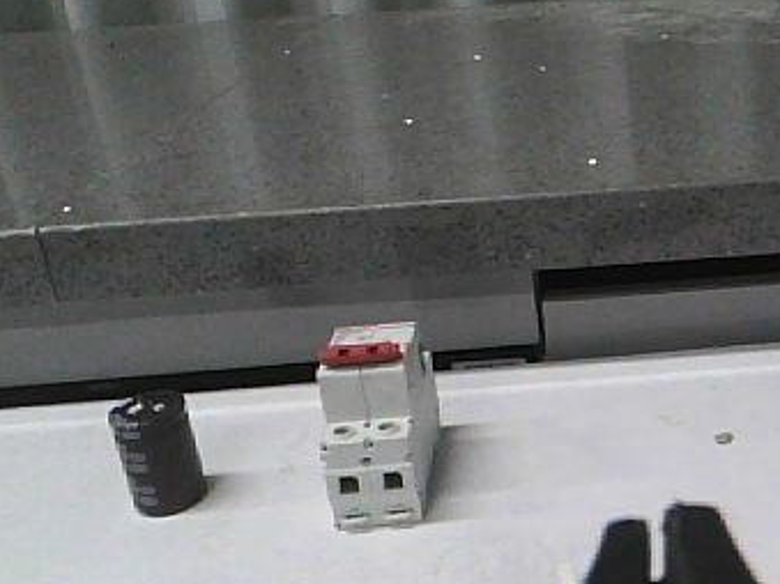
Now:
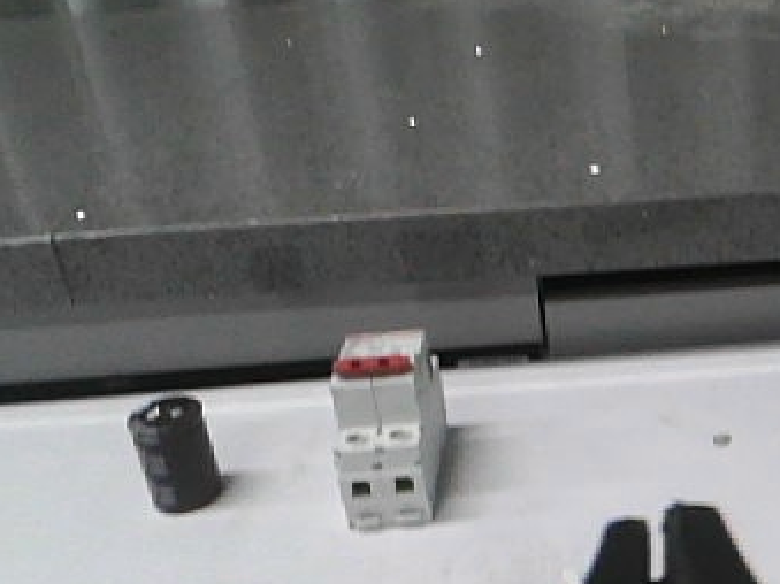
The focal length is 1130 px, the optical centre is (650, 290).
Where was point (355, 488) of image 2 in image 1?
[342, 484]
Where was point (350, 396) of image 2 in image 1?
[338, 386]
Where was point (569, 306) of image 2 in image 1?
[567, 305]
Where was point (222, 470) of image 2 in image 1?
[206, 471]
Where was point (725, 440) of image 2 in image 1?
[728, 439]
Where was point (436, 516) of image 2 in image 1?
[426, 516]
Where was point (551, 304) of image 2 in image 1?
[548, 302]
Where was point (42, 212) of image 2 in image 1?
[29, 207]
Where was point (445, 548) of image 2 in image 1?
[435, 548]
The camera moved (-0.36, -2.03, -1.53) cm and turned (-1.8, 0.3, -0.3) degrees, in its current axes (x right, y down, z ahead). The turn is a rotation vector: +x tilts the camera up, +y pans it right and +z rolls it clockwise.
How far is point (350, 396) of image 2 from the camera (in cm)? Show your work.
Match in image 1: (338, 386)
Lens distortion: small
Corrected for the turn = (338, 386) rotated by (1.8, -0.3, 0.3) degrees = (332, 349)
Shift in y = 349 - 396 = -47 px
Pixels from centre = 349 - 290 = 59 px
Depth = (focal length * move down - pixels from centre * move ahead) / shift = (1130 * (-2.03) - 59 * (-1.53)) / (-47) = (-2293.9 - (-90.27)) / (-47) = -2203.63 / (-47) = 46.9 cm
